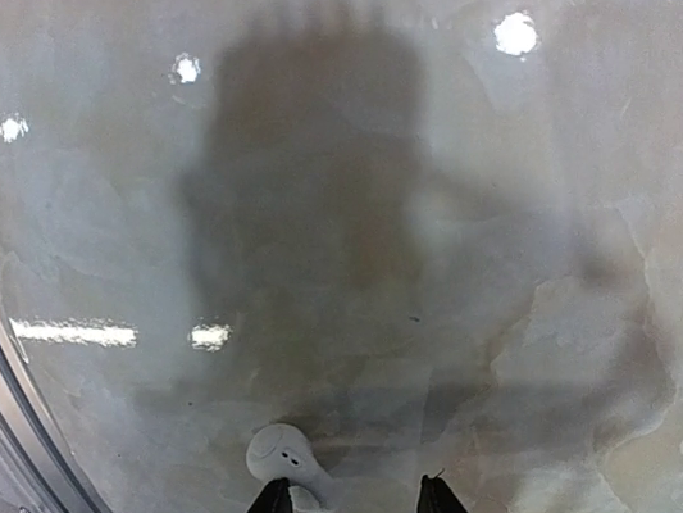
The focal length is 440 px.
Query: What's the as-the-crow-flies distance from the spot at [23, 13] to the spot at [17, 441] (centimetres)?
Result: approximately 16.7 centimetres
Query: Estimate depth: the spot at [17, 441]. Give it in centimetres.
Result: approximately 14.2 centimetres
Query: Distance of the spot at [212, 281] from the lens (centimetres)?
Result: approximately 9.1 centimetres
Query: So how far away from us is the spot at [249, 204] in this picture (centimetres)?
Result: approximately 8.3 centimetres
